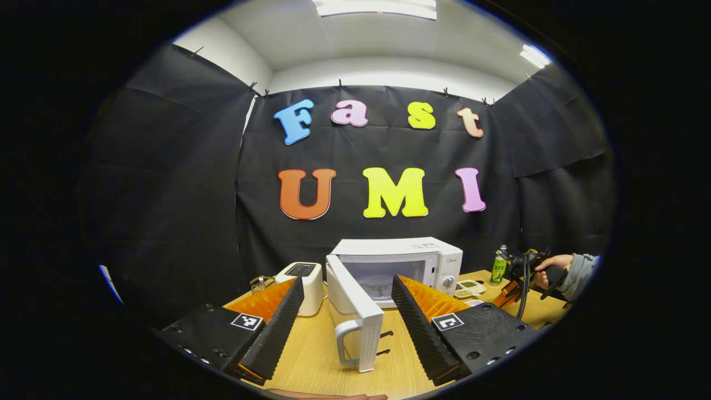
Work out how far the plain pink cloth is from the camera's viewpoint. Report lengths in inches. No plain pink cloth in view
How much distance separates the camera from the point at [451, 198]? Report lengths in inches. 32.4
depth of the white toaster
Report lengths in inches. 17.9
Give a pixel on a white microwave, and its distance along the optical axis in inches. [400, 260], 17.8 inches
